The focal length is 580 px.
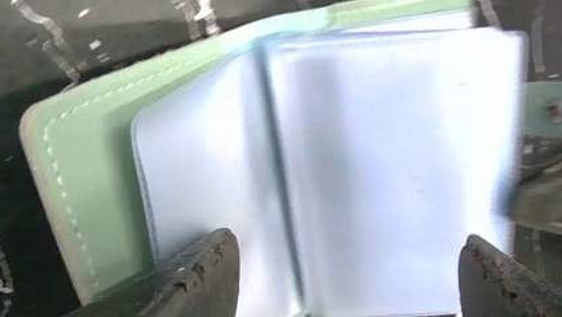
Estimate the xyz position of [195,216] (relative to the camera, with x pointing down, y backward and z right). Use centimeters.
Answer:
(1.5, -14.8, -2.1)

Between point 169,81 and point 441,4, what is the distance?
10.0 centimetres

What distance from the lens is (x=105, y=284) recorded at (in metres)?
0.137

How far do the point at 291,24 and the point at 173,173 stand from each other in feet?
0.175

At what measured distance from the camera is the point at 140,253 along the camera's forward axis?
0.466ft

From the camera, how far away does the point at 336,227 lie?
0.172 m

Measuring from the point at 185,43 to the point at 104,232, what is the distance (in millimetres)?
54

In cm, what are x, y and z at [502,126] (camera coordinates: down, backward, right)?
(-0.9, -15.3, 6.2)

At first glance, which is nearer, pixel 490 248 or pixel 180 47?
pixel 490 248

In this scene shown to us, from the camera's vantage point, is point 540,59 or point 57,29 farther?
point 540,59

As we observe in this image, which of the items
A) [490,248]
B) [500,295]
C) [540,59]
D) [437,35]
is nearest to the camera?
[500,295]

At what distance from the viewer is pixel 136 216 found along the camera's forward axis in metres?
0.140

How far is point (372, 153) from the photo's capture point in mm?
161

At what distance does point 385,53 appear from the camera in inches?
5.88

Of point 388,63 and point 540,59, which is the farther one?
point 540,59

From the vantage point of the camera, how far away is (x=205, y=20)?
0.158 metres

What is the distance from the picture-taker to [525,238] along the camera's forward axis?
11.05 inches

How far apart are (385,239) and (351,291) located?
22 mm

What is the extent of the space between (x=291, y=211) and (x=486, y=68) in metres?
0.070

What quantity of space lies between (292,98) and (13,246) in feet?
0.257

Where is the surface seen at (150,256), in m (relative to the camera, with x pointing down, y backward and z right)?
(0.024, -0.143, -0.031)

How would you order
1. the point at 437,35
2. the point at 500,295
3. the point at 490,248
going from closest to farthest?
1. the point at 500,295
2. the point at 490,248
3. the point at 437,35

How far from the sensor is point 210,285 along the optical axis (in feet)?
0.394
